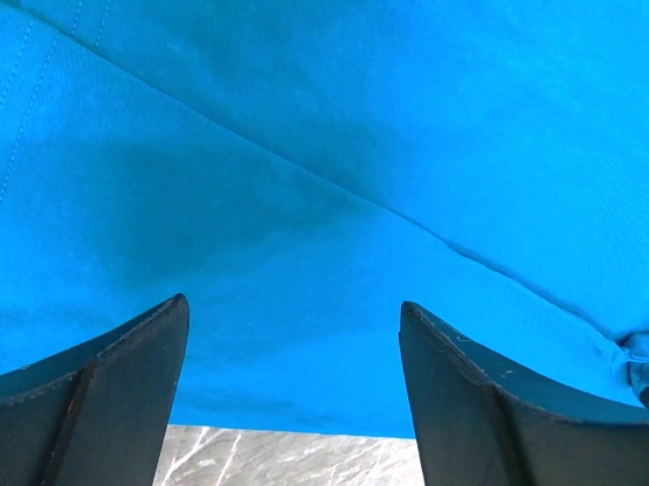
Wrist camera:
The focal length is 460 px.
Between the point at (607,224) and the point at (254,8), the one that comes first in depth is the point at (254,8).
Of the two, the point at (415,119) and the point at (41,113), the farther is the point at (415,119).
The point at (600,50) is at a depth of 21.6 cm.
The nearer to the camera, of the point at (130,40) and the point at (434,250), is the point at (130,40).
